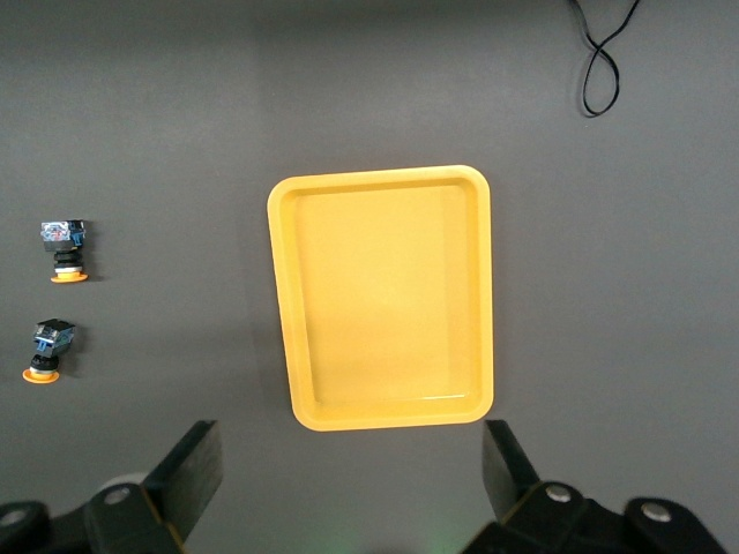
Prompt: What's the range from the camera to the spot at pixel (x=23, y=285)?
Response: 59.6cm

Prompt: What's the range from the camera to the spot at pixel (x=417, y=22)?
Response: 51.4cm

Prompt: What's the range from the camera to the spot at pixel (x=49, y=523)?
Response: 10.0cm

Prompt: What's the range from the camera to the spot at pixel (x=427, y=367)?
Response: 60.5cm

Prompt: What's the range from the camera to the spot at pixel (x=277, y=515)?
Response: 66.3cm

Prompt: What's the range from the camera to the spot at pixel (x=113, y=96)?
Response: 54.0cm

